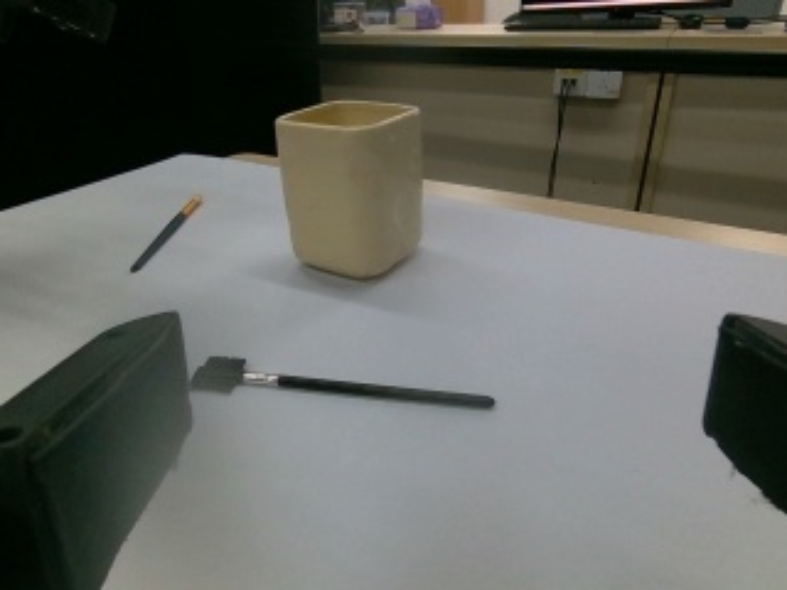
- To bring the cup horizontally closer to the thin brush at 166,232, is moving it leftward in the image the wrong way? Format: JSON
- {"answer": "no"}
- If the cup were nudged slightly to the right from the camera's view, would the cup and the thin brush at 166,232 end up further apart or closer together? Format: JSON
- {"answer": "further apart"}
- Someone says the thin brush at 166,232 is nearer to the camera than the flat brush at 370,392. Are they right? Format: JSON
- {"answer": "no"}
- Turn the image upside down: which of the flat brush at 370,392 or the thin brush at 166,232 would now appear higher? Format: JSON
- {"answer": "the flat brush"}
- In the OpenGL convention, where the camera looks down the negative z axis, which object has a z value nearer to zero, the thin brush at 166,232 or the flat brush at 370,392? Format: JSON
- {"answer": "the flat brush"}
